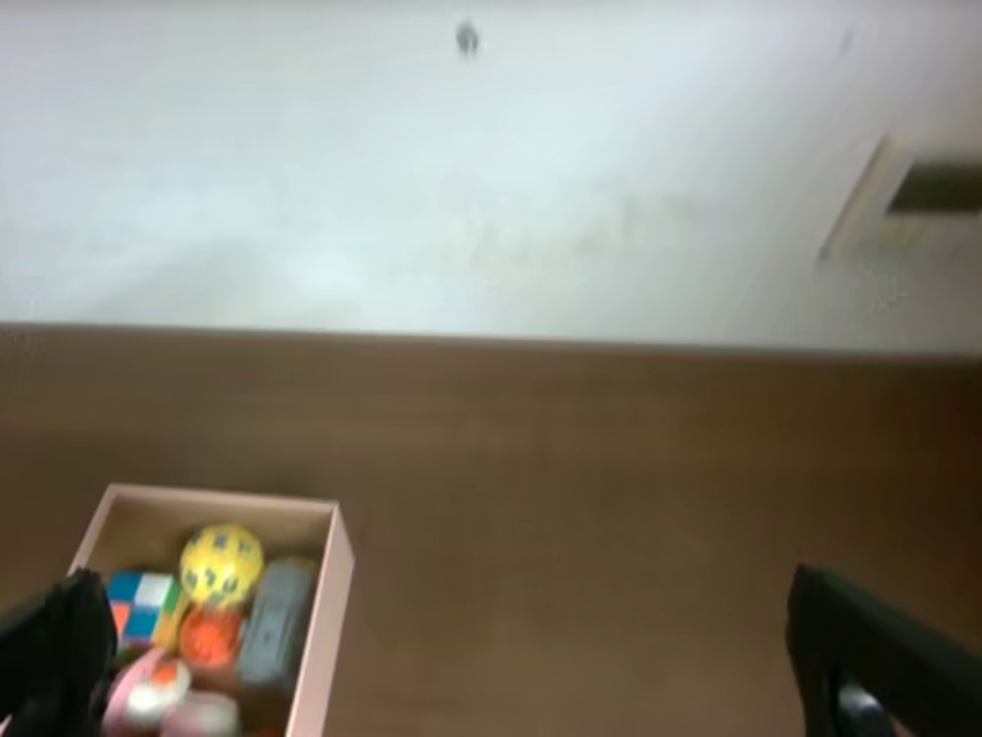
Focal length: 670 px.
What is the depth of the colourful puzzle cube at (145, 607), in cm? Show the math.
Actual size ≈ 5.5 cm
Edge pixels: (144, 575), (147, 646)
Size in the image = sqrt((147 - 144)^2 + (646 - 575)^2) = 71 px
Distance from the camera = focal length * actual size / size in the image = 670 * 5.5 / 71 = 51.9 cm
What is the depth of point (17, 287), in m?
0.745
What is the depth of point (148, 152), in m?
0.599
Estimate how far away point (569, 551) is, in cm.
58.8
